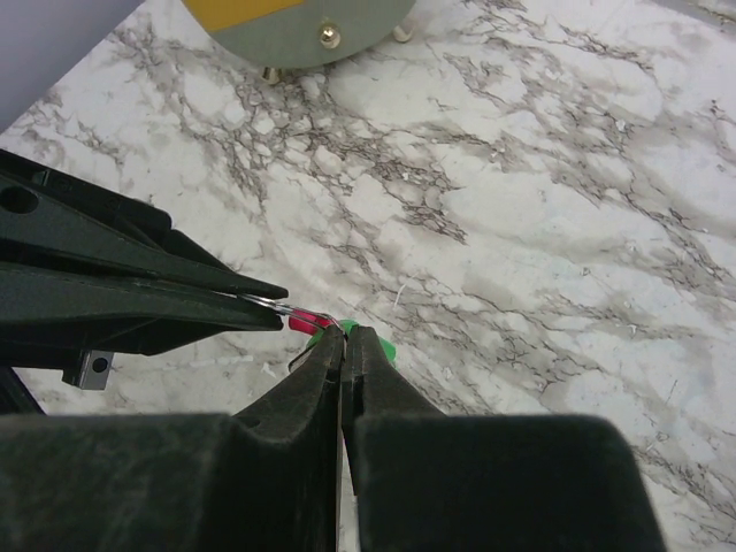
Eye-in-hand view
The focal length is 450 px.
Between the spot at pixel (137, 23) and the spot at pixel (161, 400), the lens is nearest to the spot at pixel (161, 400).
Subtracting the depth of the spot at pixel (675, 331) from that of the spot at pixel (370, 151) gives 10.4 centimeters.
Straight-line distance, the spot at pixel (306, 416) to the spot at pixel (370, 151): 41.0 centimeters.
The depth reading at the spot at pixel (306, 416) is 7.7 centimeters.
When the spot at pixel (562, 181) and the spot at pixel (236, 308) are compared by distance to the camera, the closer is the spot at pixel (236, 308).
